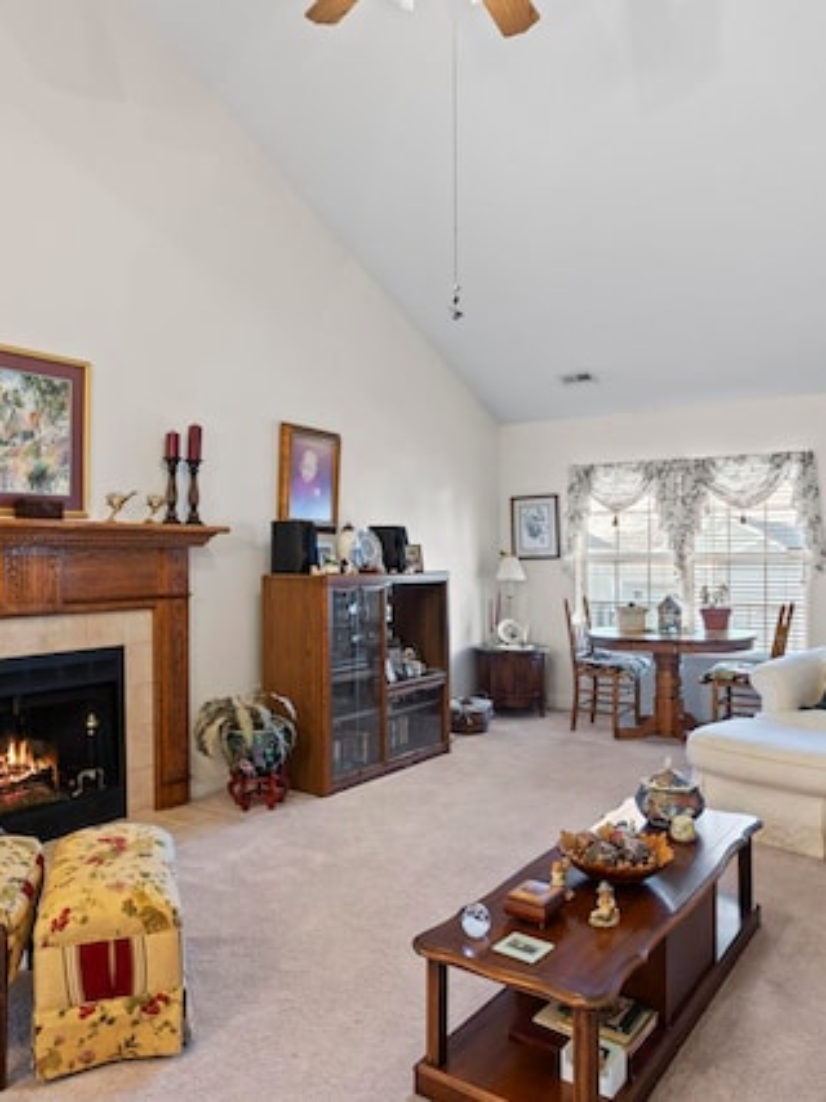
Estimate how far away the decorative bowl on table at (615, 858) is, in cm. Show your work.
Opposite edges: (558, 840), (671, 863)
Real span: about 32.3 cm
Apparent span = sqrt((671 - 558)^2 + (863 - 840)^2) = 115 px
Focal length: about 830 px
Depth = focal length * real span / apparent span = 830 * 32.3 / 115 = 233.1 cm
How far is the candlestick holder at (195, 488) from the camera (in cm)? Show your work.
Opposite edges: (194, 459), (194, 525)
Real span: about 34.5 cm
Apparent span = 525 - 459 = 66 px
Depth = focal length * real span / apparent span = 830 * 34.5 / 66 = 433.9 cm
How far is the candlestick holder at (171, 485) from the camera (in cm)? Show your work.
Opposite edges: (172, 454), (171, 524)
Real span: about 35.9 cm
Apparent span = sqrt((172 - 171)^2 + (524 - 454)^2) = 70 px
Depth = focal length * real span / apparent span = 830 * 35.9 / 70 = 425.7 cm
